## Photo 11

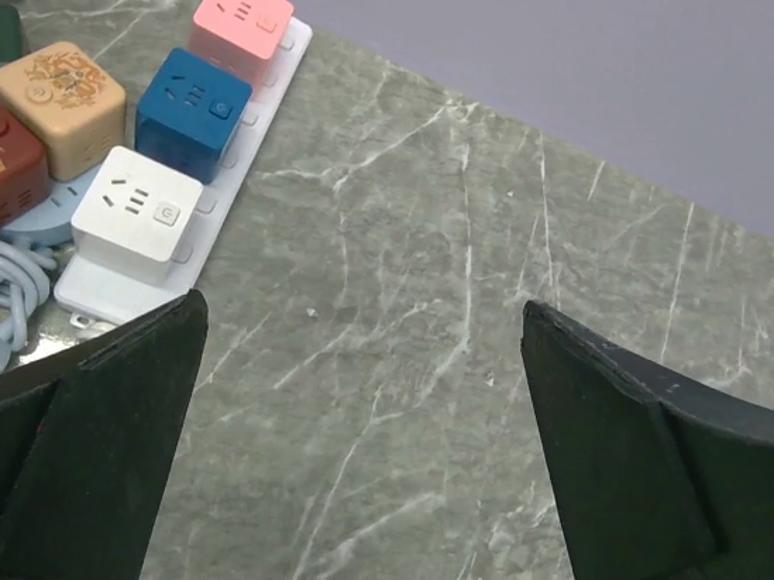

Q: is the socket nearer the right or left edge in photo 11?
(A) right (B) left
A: (B) left
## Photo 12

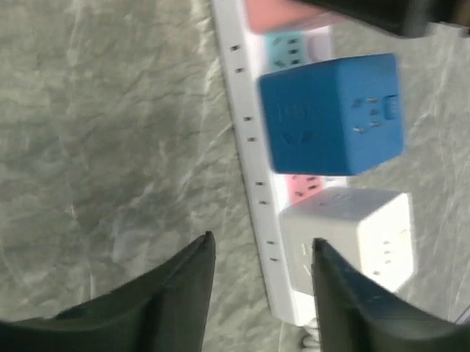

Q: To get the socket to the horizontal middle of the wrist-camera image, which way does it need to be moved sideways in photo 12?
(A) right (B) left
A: (B) left
